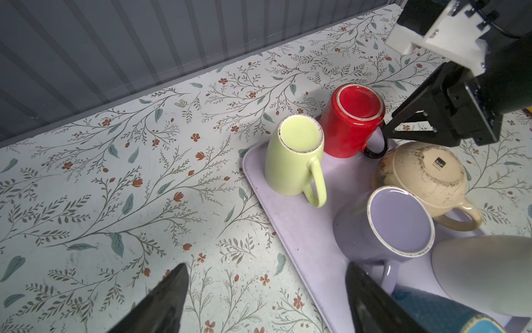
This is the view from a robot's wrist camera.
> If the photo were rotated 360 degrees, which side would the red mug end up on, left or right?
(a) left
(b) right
(b)
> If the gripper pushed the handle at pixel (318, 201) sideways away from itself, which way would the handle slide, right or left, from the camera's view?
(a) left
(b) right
(b)
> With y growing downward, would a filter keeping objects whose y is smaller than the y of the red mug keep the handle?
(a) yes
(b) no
(b)
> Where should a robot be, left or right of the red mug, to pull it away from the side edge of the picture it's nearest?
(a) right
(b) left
(b)
